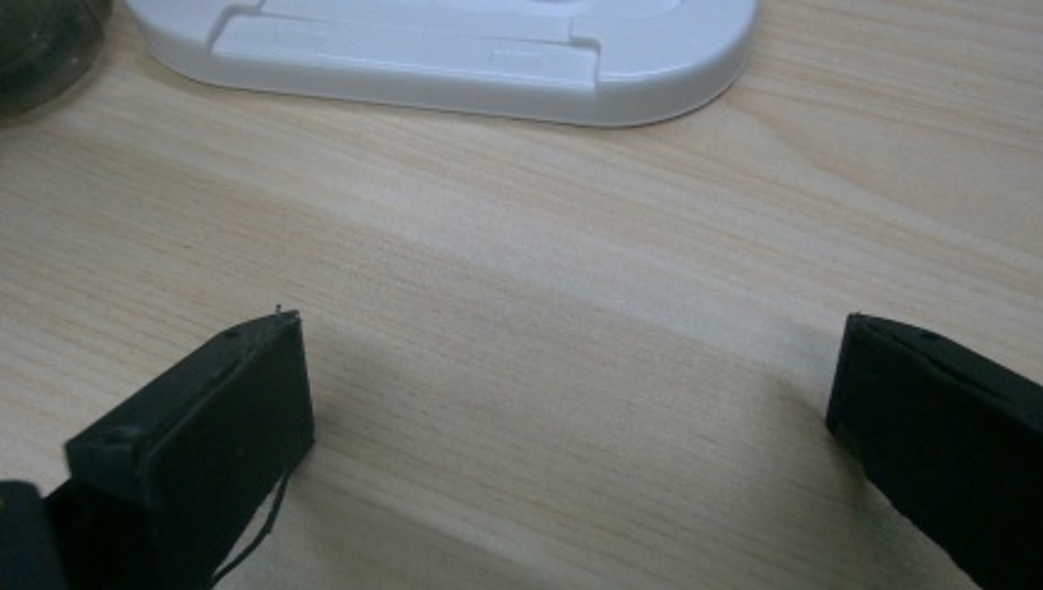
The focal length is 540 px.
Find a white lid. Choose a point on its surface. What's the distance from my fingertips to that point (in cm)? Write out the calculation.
Where the fingertips would meet: at (562, 325), depth ≈ 11.2 cm
White lid: at (584, 62), depth ≈ 12.5 cm
Ahead = object depth - fingertip depth = 12.5 - 11.2 = 1.3 cm
Right of the fingertips ≈ 0.6 cm
Down from the fingertips ≈ -6.1 cm
Total distance = √(ahead² + right² + down²) = √(1.3² + 0.6² + (-6.1)²) = 6.3 cm
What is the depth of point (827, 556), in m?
0.087
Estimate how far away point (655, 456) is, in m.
0.095
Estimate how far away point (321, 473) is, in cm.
9.4
